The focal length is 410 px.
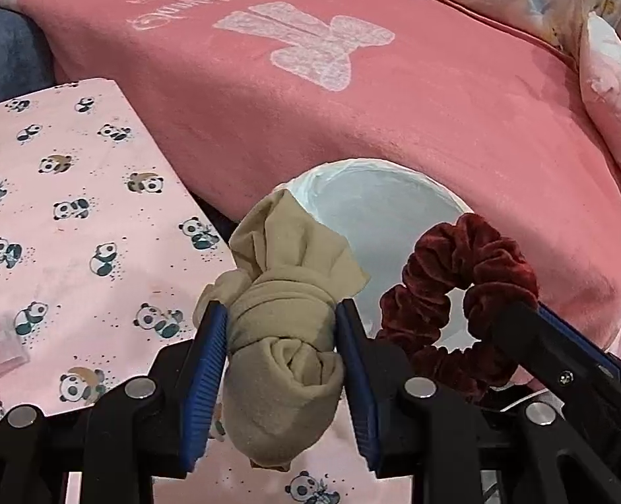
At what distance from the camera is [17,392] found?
0.215m

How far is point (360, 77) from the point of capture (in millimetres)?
483

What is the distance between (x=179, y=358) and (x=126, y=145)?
348 millimetres

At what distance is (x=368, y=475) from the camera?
0.818 feet

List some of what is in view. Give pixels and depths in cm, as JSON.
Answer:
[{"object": "bin", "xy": [379, 205], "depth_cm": 46.1}, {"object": "knotted beige cloth", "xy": [284, 323], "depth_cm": 11.2}]

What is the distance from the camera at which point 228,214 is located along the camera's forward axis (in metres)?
0.577

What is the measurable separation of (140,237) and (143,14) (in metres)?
0.369

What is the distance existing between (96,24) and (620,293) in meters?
0.809

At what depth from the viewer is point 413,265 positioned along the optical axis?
0.165 meters

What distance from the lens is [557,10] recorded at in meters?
0.704

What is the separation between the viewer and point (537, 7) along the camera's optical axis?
721 mm

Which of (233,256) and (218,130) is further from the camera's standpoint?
(218,130)

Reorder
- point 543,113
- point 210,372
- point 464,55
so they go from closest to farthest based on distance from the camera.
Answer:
1. point 210,372
2. point 543,113
3. point 464,55

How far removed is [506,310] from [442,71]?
0.535 meters

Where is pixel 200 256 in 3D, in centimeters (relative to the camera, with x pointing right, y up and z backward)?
(-8.9, -0.4, -32.1)

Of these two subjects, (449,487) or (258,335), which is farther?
(258,335)

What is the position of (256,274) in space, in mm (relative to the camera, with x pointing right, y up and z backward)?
(-18, -8, -136)

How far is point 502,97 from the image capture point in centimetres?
55.6
